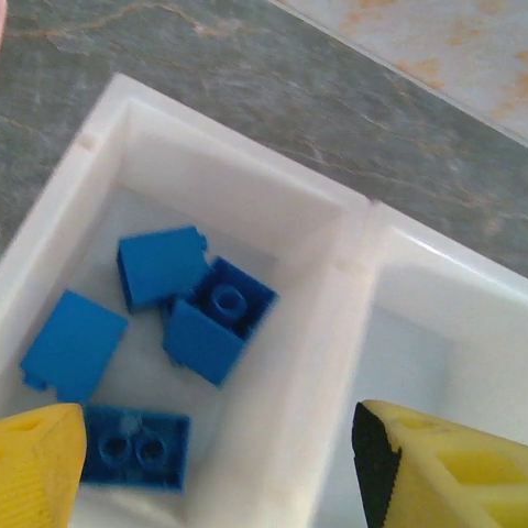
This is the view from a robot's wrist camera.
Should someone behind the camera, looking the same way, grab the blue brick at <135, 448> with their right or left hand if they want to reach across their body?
right

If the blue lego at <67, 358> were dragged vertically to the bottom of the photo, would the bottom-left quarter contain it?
yes

